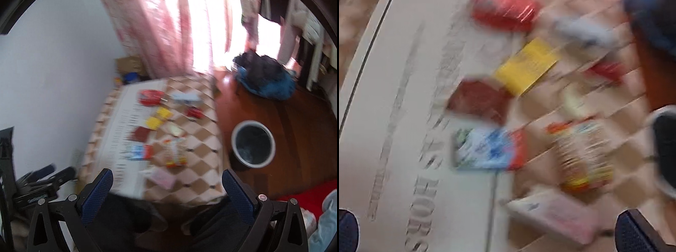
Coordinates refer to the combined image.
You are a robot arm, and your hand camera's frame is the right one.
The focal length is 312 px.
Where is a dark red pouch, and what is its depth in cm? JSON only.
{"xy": [480, 99], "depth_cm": 42.3}
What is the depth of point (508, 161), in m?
0.373
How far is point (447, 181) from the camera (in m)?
0.383
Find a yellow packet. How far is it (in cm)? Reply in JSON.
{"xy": [526, 65], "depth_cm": 46.4}
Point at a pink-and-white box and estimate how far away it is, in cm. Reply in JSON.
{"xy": [553, 214], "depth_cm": 35.2}
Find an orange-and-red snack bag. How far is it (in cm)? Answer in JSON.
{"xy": [583, 154], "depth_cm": 41.1}
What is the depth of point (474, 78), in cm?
45.6
